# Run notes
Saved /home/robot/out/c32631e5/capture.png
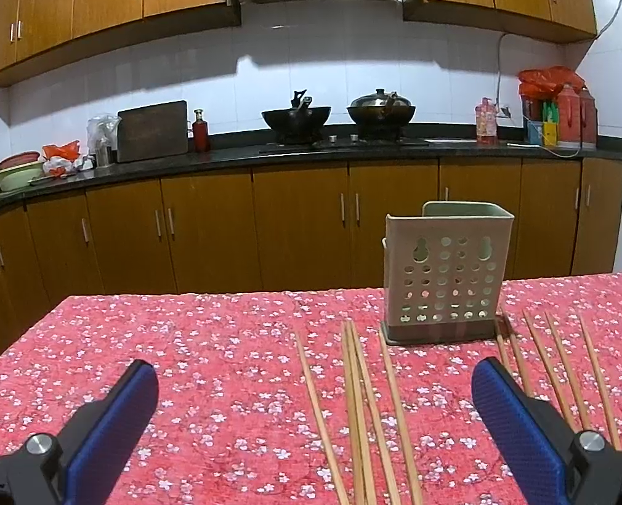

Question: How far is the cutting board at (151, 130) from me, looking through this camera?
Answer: 1.9 m

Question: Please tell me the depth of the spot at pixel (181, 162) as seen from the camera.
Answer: 1.5 m

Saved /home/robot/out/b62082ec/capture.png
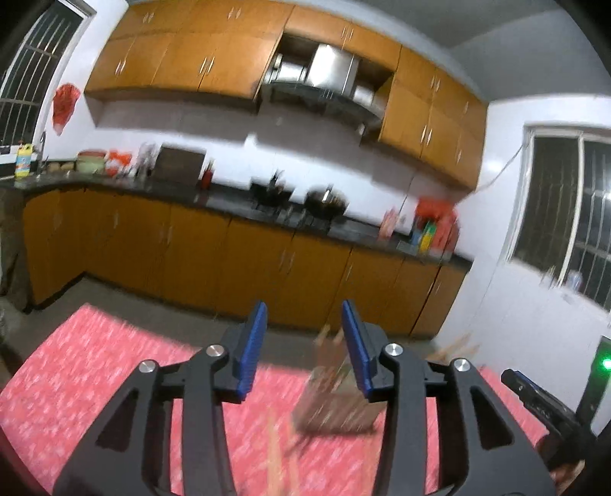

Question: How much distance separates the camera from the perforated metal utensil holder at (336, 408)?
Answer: 0.3 m

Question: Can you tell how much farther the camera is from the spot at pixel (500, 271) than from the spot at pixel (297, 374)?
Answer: 0.9 m

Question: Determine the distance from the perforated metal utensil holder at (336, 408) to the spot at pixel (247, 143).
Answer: 1.8 m

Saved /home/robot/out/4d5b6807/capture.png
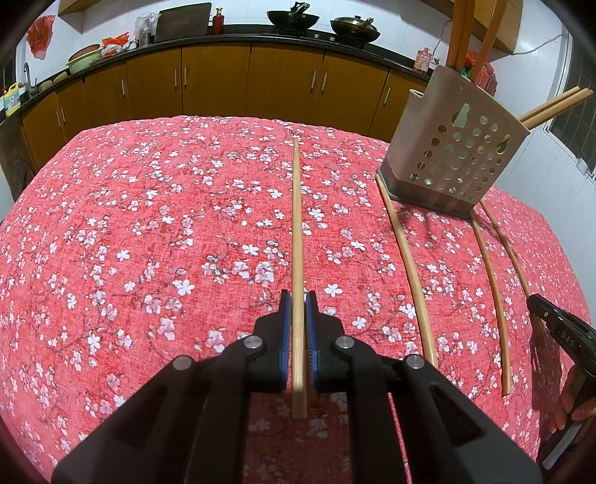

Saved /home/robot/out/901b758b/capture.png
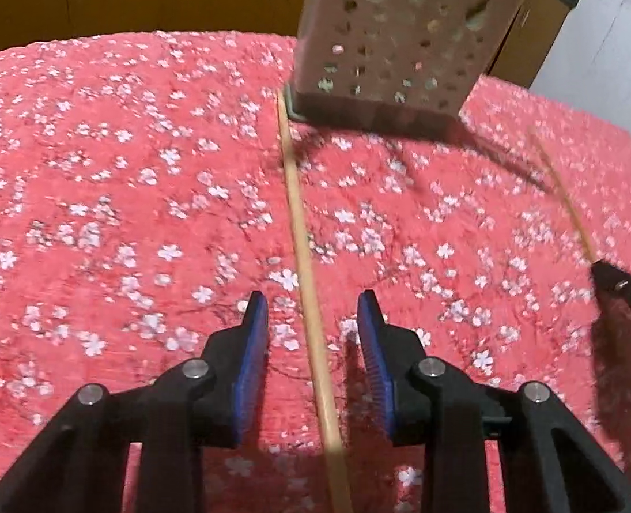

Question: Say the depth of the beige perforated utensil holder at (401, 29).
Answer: 0.2 m

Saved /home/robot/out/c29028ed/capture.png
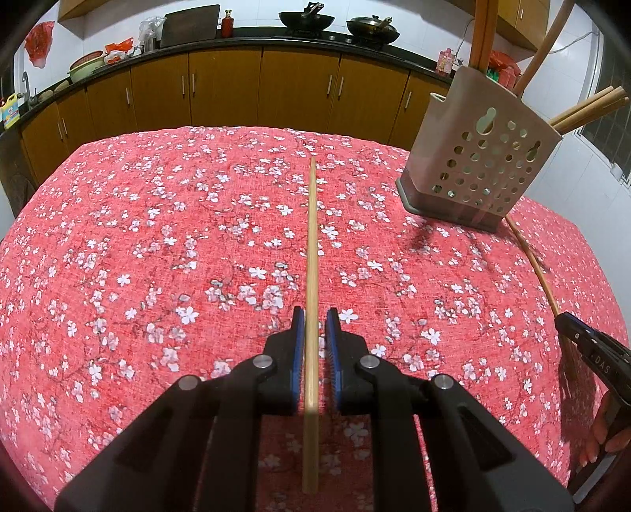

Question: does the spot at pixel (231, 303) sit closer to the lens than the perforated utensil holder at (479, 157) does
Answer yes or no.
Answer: yes

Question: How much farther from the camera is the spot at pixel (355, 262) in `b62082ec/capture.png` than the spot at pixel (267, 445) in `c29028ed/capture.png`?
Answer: 1.4 m

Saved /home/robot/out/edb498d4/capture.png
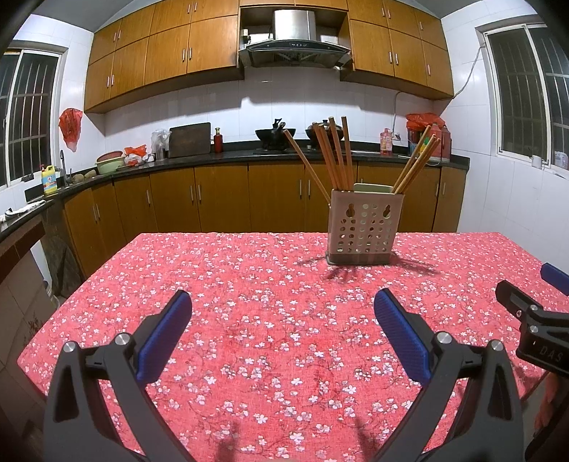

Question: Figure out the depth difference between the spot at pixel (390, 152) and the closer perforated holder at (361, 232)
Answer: 1.5 m

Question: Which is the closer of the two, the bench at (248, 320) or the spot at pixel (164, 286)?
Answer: the bench at (248, 320)

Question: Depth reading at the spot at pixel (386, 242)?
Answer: 0.4 m

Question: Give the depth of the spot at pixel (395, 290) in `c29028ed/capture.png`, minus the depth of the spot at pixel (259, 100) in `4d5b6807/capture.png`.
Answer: -0.9 m

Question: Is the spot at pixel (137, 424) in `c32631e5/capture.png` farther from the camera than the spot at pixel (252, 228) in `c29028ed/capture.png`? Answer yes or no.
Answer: no

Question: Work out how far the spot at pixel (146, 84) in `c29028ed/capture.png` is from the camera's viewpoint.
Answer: 0.8 m

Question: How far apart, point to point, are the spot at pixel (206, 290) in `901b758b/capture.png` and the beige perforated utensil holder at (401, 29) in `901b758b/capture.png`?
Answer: 0.2 m

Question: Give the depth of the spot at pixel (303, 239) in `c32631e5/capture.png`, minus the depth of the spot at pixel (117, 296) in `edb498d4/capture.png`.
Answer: 1.2 m

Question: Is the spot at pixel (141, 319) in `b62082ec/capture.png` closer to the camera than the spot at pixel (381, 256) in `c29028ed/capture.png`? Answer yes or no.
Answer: no

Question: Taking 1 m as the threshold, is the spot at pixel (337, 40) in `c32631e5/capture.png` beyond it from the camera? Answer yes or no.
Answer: yes

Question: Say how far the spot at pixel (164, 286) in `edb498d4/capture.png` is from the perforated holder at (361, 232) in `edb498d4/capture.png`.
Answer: 0.4 m

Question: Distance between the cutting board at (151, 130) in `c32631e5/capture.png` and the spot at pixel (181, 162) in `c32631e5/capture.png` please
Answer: 0.5 m

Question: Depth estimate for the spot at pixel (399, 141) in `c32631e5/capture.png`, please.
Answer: 1.7 m

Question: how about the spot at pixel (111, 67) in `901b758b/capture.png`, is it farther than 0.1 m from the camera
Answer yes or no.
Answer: yes

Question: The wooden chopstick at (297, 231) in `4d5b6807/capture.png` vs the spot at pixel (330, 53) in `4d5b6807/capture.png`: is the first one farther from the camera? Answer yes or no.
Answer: no

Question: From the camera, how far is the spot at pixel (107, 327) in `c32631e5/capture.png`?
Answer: 0.5 m

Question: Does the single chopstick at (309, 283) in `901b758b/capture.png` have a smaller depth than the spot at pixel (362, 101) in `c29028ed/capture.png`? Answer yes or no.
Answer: yes

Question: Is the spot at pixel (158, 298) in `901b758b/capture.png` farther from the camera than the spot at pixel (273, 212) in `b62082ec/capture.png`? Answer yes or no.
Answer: no

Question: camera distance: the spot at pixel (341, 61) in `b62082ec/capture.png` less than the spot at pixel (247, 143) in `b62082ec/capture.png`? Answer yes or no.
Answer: yes

